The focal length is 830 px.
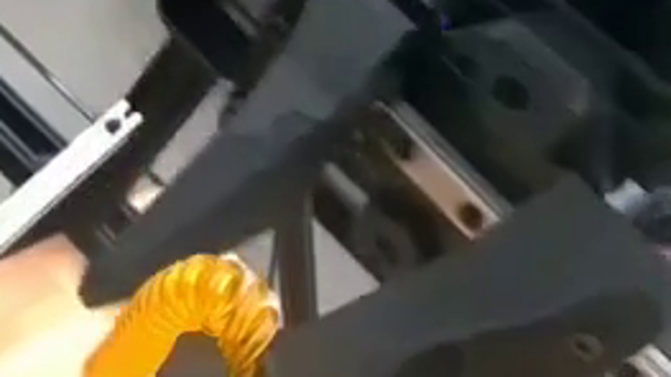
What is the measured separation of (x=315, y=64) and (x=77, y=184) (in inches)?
15.89

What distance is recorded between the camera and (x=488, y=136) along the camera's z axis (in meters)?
0.178

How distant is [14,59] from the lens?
276.7 centimetres

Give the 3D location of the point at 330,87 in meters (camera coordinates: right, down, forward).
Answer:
(-0.002, -0.019, 0.161)

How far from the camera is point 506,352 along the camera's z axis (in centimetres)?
15.0

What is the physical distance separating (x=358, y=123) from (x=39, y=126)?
1.694 ft

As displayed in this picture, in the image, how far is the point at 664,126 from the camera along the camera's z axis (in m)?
0.175

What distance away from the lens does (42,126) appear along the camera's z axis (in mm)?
640

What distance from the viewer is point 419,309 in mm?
141

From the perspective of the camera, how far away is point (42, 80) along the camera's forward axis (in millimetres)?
2811

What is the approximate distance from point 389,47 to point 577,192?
43 millimetres

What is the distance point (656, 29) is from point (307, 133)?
0.066 meters

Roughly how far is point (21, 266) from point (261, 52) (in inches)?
15.19

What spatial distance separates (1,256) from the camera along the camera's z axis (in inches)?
19.88

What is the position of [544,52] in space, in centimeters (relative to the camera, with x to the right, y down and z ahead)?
(3.9, -2.6, 17.4)

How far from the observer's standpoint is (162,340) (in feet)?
0.354

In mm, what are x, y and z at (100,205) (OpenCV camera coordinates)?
(-165, 11, 567)
